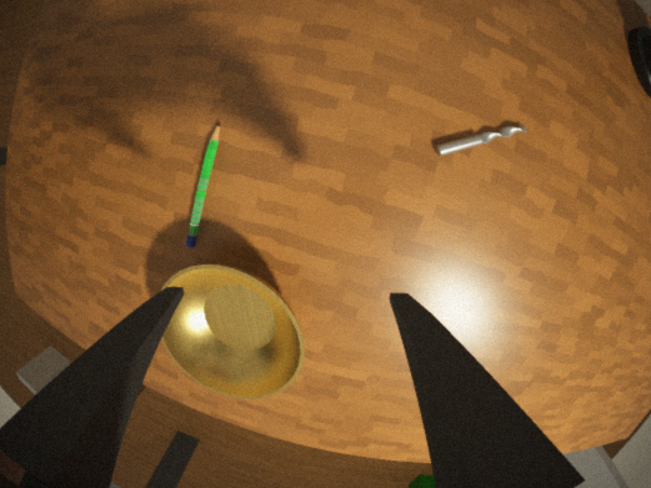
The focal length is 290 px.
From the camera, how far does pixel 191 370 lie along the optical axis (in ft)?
0.720

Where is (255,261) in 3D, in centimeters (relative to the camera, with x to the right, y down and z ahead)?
(-5.5, 1.4, 22.3)

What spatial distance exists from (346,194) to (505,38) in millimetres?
189

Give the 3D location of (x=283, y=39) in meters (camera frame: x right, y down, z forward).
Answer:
(-0.031, -0.152, 0.175)

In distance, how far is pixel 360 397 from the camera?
25.5 cm

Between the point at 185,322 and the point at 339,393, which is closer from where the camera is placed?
the point at 185,322

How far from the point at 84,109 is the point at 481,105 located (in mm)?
361

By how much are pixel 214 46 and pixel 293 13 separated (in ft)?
0.219

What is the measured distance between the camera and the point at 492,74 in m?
0.170

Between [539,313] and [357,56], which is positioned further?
[539,313]

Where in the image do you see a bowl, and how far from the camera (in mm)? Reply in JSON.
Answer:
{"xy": [234, 332], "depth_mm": 239}

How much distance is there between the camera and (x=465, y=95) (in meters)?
0.177

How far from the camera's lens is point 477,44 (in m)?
0.164

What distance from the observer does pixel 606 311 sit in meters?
0.214

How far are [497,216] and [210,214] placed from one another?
227 mm

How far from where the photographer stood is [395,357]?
0.239 meters

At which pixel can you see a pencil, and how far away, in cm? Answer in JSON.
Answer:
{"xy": [203, 187], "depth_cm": 20.3}

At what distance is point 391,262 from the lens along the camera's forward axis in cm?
21.6

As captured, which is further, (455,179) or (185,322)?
(185,322)
